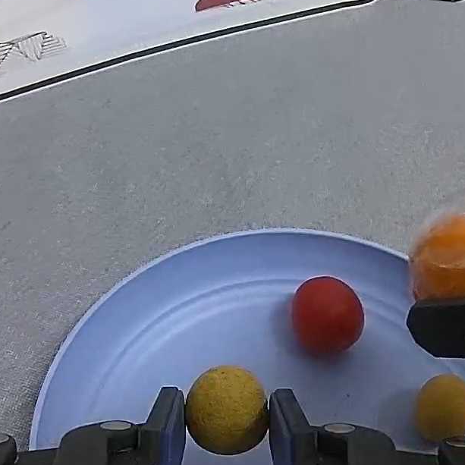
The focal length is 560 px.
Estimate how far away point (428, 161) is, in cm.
33.0
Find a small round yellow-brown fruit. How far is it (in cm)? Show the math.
Location: (226, 403)
Edges: (220, 366), (232, 454)
Size in the image = √((232 - 220)² + (454 - 366)²) = 89 px
Real size ≈ 2.4 cm
Distance from the camera = focal length · real size / size in the image = 560 · 2.4 / 89 = 15.1 cm
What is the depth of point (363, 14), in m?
0.442
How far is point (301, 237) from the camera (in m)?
0.254
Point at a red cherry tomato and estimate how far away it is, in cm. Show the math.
Location: (327, 310)
Edges: (328, 276), (328, 353)
Size in the image = 353 - 276 = 77 px
Real size ≈ 3.2 cm
Distance from the camera = focal length · real size / size in the image = 560 · 3.2 / 77 = 23.3 cm
